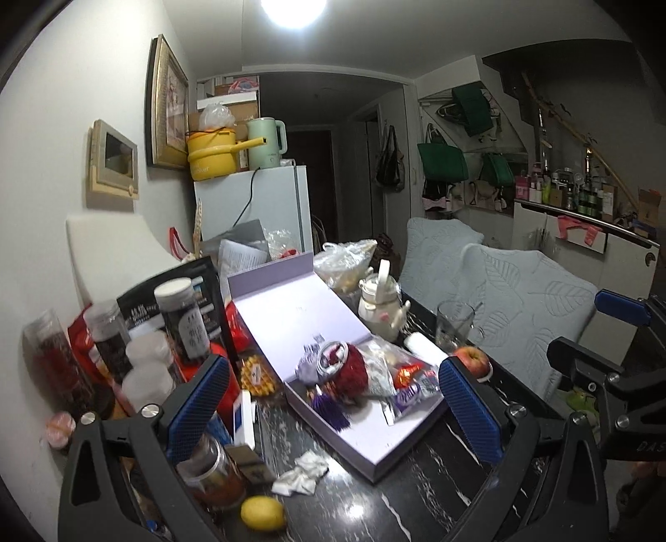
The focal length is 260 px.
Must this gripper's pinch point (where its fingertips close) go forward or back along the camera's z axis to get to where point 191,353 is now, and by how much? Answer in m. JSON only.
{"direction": "forward", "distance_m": 0.181}

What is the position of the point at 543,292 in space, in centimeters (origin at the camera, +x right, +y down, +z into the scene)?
(55.2, 2.8, 49.6)

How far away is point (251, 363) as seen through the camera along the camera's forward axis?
0.477 meters

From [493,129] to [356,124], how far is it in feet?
6.094

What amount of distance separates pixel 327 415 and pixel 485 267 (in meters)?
0.580

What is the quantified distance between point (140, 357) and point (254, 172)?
97.0 cm

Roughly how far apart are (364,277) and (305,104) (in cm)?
264.7

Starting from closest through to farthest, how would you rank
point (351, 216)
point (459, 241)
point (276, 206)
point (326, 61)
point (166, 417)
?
point (166, 417) → point (459, 241) → point (276, 206) → point (326, 61) → point (351, 216)

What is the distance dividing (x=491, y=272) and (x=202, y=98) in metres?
1.866

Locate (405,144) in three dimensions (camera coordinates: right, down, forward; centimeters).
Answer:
(65.5, -122.2, 197.4)

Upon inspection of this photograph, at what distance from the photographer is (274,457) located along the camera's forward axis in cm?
33.1

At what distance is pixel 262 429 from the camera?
0.328 m

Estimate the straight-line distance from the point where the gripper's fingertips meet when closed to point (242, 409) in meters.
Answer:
0.269

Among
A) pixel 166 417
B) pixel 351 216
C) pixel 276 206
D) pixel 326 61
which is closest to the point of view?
pixel 166 417

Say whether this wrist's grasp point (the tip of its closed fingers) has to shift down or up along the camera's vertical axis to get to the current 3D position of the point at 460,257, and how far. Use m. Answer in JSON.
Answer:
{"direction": "up", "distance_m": 0.106}

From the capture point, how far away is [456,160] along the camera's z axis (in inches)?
70.09

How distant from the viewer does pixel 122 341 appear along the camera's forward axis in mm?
245

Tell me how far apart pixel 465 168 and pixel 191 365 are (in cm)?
229.5

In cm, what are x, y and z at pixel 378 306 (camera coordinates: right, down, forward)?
(10.1, 5.2, 54.6)

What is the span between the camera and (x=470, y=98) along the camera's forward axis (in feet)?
5.355

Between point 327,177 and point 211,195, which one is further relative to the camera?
point 327,177

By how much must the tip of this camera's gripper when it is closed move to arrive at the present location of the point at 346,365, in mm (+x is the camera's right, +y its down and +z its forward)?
(24, 106, 284)

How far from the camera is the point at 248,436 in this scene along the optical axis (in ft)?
0.893

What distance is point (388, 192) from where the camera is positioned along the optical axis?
98.59 inches

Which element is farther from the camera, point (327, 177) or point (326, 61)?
point (327, 177)

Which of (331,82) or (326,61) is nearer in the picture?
(326,61)

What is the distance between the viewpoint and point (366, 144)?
9.798ft
